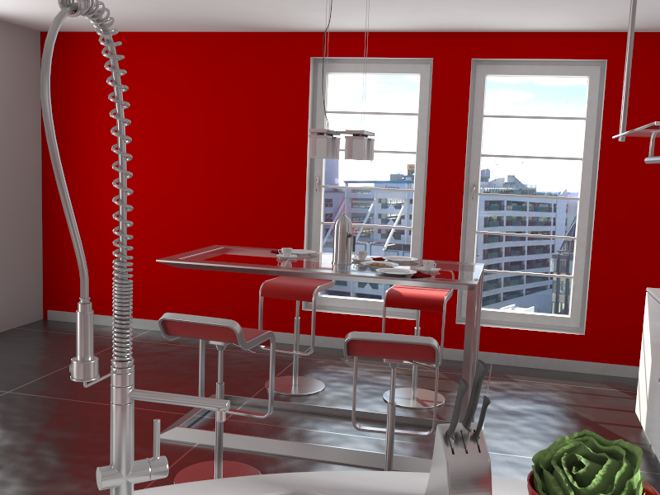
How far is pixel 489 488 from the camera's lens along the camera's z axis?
137 cm

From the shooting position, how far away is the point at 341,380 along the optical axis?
5.26 meters

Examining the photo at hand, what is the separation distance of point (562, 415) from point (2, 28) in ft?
17.3

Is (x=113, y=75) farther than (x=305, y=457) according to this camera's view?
No

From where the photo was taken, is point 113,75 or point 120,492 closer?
point 113,75

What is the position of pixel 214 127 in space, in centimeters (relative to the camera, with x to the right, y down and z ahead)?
(-98, -102, 625)

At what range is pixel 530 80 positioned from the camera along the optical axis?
5688 millimetres

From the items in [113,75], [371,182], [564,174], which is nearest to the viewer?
[113,75]

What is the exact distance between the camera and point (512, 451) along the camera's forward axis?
13.3ft

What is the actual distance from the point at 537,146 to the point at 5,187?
4417 mm

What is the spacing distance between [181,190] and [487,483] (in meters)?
5.34

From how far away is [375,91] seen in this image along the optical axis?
6.00 m

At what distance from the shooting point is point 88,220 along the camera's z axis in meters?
6.64

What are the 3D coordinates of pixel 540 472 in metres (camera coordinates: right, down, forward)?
(0.40, 0.42, 1.36)

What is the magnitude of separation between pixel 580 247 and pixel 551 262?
249 millimetres

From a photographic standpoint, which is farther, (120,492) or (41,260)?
(41,260)

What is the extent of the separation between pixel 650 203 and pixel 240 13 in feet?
11.0

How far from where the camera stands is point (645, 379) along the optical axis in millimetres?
4238

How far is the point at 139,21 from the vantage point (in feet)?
19.2

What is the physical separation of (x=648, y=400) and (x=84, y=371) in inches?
147

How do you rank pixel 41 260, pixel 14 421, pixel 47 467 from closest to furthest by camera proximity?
pixel 47 467
pixel 14 421
pixel 41 260

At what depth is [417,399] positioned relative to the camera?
4.85 metres

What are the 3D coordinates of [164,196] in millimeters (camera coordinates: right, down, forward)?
(-1443, -443, 6430)
